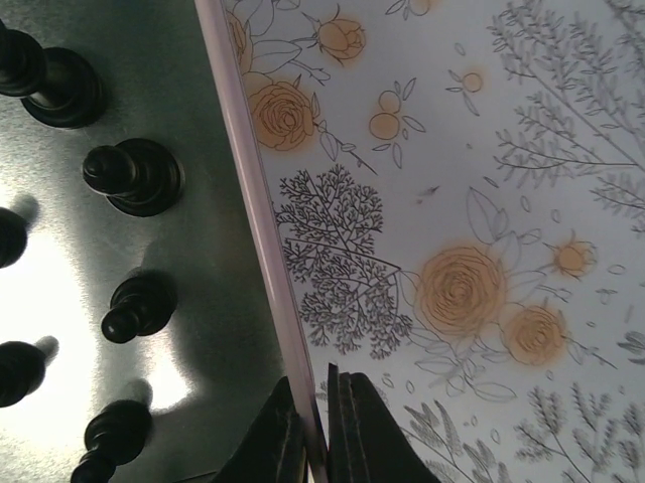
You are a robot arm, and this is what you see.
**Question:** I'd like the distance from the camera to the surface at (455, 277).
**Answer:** Depth: 18.6 cm.

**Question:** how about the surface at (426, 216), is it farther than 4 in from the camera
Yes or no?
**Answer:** yes

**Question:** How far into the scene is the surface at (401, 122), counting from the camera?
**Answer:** It's roughly 17.9 cm from the lens.

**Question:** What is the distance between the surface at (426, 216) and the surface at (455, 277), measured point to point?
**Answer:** About 2.9 cm, straight-line.

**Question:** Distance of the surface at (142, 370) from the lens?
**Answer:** Around 12.3 cm.

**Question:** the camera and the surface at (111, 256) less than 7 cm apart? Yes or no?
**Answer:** no

